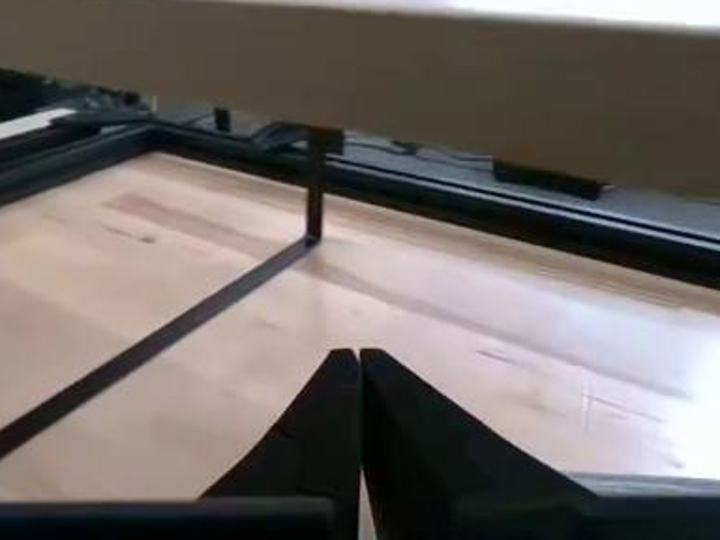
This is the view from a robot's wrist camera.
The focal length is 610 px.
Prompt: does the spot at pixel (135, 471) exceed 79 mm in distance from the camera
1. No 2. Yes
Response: 2

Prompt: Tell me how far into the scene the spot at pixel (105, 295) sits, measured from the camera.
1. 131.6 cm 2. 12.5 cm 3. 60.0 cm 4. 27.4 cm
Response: 4

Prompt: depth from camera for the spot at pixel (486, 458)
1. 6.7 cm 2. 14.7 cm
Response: 1

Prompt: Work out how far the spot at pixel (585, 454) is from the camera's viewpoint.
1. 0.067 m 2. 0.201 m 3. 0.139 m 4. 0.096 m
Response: 2

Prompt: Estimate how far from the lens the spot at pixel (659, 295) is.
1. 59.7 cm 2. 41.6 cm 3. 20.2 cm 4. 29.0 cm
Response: 4

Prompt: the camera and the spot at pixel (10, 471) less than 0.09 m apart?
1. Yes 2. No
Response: 2

